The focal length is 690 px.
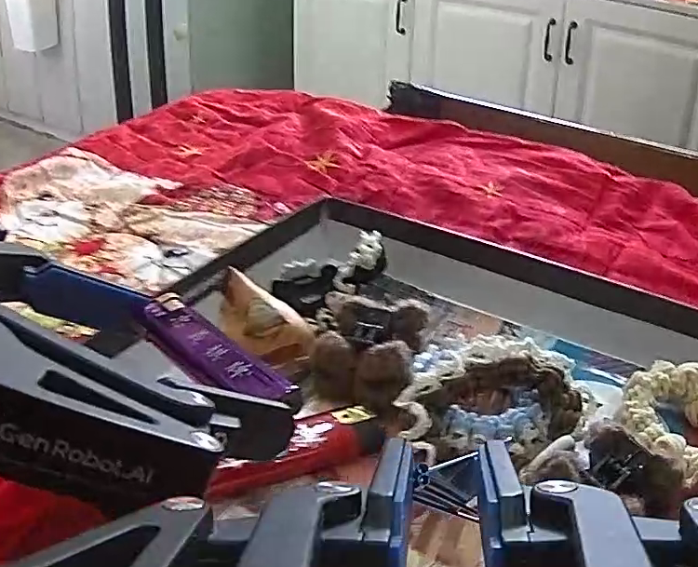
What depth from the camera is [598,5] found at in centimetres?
153.0

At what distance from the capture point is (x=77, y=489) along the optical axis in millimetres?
136

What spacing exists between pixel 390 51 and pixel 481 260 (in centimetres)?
172.3

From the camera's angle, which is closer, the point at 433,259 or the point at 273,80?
the point at 433,259

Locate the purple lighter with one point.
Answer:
(215, 353)

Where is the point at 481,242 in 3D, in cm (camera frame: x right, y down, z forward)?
(6.8, -2.1, 35.5)

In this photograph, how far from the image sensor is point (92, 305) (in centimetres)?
24.7

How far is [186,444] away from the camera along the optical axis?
0.482ft

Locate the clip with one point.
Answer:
[443,479]

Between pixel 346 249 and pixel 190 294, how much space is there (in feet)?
0.338

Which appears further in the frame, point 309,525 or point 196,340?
point 196,340

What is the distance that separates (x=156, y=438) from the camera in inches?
5.59

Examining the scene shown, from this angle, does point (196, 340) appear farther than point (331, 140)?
No

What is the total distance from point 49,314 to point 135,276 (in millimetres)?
176

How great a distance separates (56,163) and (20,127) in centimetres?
299.5

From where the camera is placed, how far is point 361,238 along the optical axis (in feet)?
1.179

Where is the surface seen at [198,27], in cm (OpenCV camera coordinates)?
(-49.5, -80.6, 207.0)

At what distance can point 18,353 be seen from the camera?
138 millimetres

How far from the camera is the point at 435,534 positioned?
23.9 cm
